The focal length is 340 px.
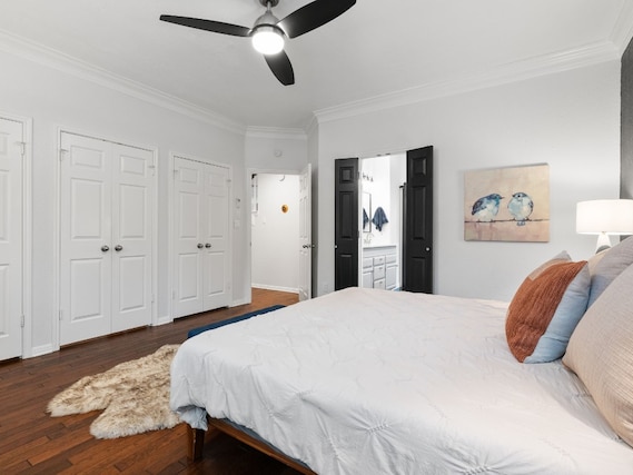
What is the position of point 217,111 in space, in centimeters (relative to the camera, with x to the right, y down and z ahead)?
(-132, -167, 443)

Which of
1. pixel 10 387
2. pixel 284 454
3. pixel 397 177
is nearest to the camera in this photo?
pixel 284 454

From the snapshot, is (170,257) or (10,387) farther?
(170,257)

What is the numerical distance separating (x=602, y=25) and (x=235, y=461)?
13.0ft

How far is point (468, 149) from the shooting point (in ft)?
11.9

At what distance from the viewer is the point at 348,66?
3309 mm

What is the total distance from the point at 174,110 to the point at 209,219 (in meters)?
1.41

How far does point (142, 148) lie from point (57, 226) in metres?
1.20

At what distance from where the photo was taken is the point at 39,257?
113 inches

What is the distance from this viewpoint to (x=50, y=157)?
295 cm

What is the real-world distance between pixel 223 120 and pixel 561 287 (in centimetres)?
437

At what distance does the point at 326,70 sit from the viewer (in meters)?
3.38

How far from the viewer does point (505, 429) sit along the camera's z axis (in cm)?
81

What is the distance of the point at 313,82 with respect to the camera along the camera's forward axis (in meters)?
3.64

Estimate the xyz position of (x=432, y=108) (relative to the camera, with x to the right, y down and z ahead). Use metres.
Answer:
(1.28, -1.44, 3.82)

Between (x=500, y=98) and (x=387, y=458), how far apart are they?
3.64m

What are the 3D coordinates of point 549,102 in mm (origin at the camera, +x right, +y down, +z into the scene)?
(2169, -1260, 3256)

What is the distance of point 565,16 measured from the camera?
8.65ft

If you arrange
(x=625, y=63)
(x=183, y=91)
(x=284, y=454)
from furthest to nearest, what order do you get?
(x=183, y=91) > (x=625, y=63) > (x=284, y=454)

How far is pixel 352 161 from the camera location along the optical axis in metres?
4.26

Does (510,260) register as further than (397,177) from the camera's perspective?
No

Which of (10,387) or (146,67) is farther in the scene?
(146,67)

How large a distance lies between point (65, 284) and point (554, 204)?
4.62 m
